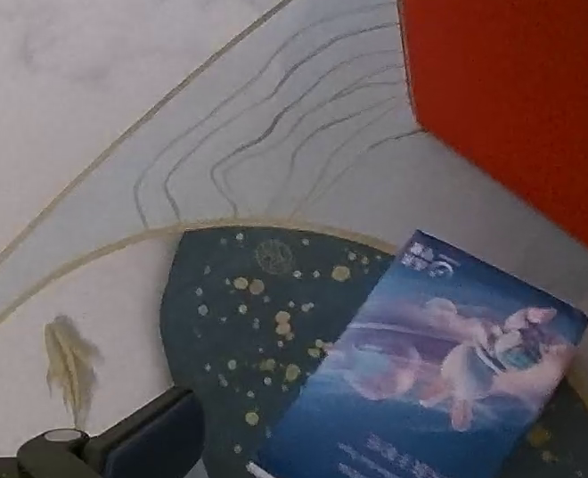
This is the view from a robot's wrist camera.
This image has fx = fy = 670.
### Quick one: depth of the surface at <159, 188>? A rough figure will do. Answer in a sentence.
The image puts the surface at <159, 188> at a depth of 23 centimetres.

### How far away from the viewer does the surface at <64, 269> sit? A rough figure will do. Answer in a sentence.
Judging by eye, the surface at <64, 269> is 22 centimetres from the camera.

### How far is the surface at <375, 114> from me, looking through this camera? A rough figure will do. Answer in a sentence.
From where the picture was taken, the surface at <375, 114> is about 23 centimetres away.

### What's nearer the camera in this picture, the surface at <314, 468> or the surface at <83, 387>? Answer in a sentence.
From the camera's viewpoint, the closer of the surface at <314, 468> and the surface at <83, 387> is the surface at <314, 468>.

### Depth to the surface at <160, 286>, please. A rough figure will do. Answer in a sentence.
From the viewpoint of this photo, the surface at <160, 286> is 21 centimetres away.

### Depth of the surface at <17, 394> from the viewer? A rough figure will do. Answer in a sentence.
Judging by eye, the surface at <17, 394> is 20 centimetres from the camera.

